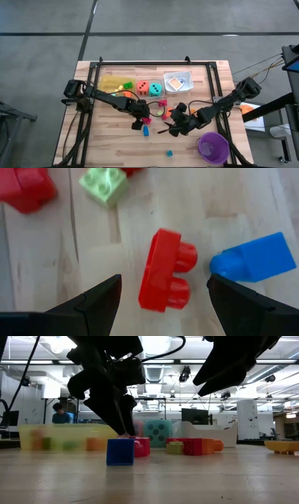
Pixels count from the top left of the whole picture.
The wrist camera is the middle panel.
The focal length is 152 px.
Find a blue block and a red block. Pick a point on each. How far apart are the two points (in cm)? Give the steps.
Blue block: pixel (254, 256), depth ≈ 11.9 cm
Red block: pixel (166, 271), depth ≈ 11.5 cm
Difference in the image plane ≈ 7.2 cm
Depth difference = 11.9 - 11.5 = 0.4 cm
Distance = sqrt(difference in the image plane^2 + depth difference^2) = sqrt(7.2^2 + 0.4^2) = 7.2 cm
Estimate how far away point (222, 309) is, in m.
0.087
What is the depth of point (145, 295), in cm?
11.1
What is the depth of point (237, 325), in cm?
7.5
